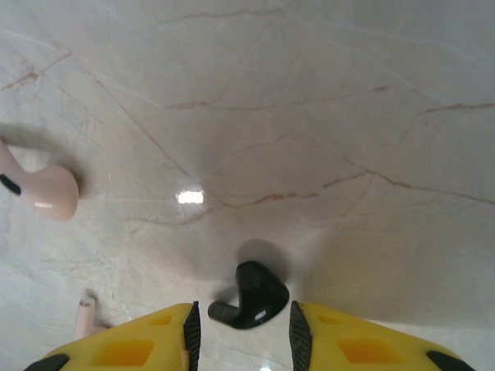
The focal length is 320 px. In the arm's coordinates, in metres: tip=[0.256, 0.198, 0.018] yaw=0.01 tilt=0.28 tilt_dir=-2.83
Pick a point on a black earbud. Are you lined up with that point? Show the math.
Black earbud: at (250, 305)
Where the gripper would land: (245, 314)
Gap right in the image: about 0.001 m
Gap up in the image: about 0.004 m
Image right, in the arm's axes = (cos(yaw), sin(yaw)) = (cos(0.01), sin(0.01)) = (1.000, 0.010)
Image up, in the arm's axes = (-sin(yaw), cos(yaw)) = (-0.010, 1.000)
Move = gap right * image right + gap up * image up = 0.001 * (1.000, 0.010) + 0.004 * (-0.010, 1.000) = (0.001, 0.004) m
Goal = tip + move = (0.256, 0.198) + (0.001, 0.004) = (0.257, 0.202) m
Distance to move = sqrt(0.001^2 + 0.004^2) = 0.004 m
Lined up (within 0.02 m)? 0.004 < 0.02, so yes
